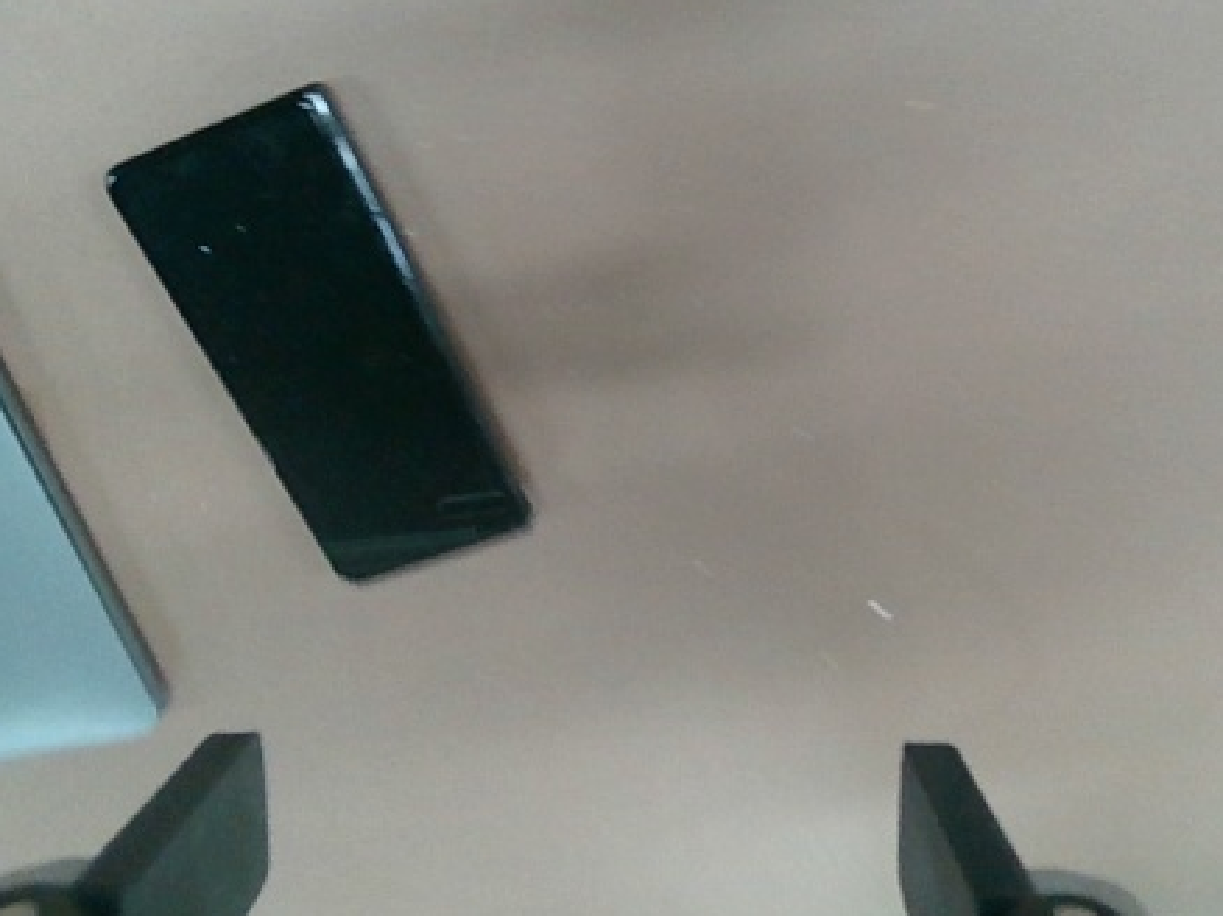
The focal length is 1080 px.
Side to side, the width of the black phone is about three inches.
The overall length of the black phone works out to six inches.
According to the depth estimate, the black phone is thirteen inches from the camera.
